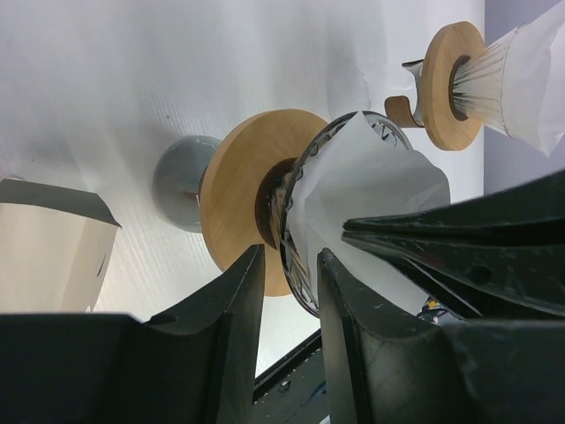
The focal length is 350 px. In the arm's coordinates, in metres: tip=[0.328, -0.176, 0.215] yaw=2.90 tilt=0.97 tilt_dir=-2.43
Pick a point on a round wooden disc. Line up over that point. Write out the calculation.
Round wooden disc: pixel (277, 136)
Where the gripper would land: (289, 256)
Offset right in the picture ≈ 0.025 m, after correcting for the viewing angle (in raw pixels, the point is left of the landing spot)
Offset up in the picture ≈ 0.054 m
Picture right, in the arm's axes = (cos(yaw), sin(yaw)) = (cos(2.90), sin(2.90)) = (-0.971, 0.239)
Picture up, in the arm's axes = (-sin(yaw), cos(yaw)) = (-0.239, -0.971)
Move = offset right × picture right + offset up × picture up = 0.025 × (-0.971, 0.239) + 0.054 × (-0.239, -0.971) = (-0.037, -0.046) m
New position = tip + move = (0.328, -0.176) + (-0.037, -0.046) = (0.291, -0.222) m
Distance to move = √((-0.037)² + (-0.046)²) = 0.059 m
Lined up already (within 0.02 m)? 0.059 ≥ 0.02, so no
